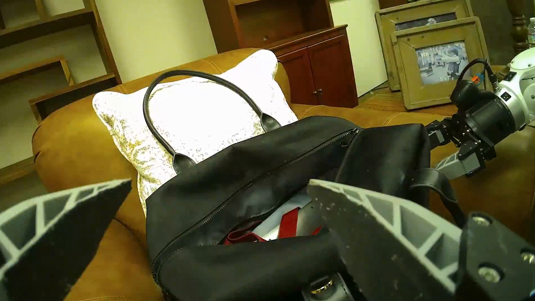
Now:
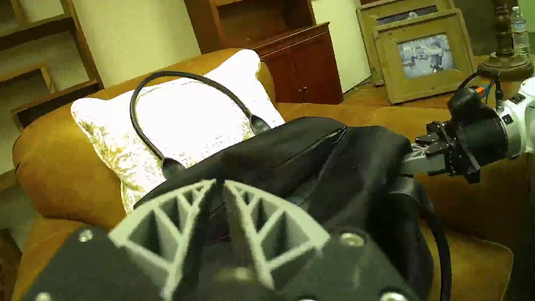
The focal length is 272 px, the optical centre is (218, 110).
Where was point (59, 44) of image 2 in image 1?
[79, 37]
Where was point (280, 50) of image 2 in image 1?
[296, 51]
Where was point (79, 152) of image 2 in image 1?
[97, 144]
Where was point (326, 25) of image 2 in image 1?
[344, 27]
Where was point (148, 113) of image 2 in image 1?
[167, 108]
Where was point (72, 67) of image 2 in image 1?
[91, 61]
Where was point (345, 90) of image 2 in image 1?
[361, 93]
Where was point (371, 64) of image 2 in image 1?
[388, 69]
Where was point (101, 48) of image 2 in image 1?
[120, 43]
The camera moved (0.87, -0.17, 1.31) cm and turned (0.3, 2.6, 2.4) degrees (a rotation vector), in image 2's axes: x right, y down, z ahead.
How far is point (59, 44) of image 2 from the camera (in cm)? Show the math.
Same point in image 1: (79, 37)
Lens distortion: too large to triangulate
Estimated depth ≈ 148.9 cm
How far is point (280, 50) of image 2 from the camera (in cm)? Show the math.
Same point in image 1: (296, 51)
Lens distortion: small
Without the rotation = (296, 51) rotated by (-0.3, -2.6, -2.4) degrees = (280, 50)
Shift in x = 280 − 280 = 0 px, too small to triangulate
Estimated depth ≈ 183.1 cm
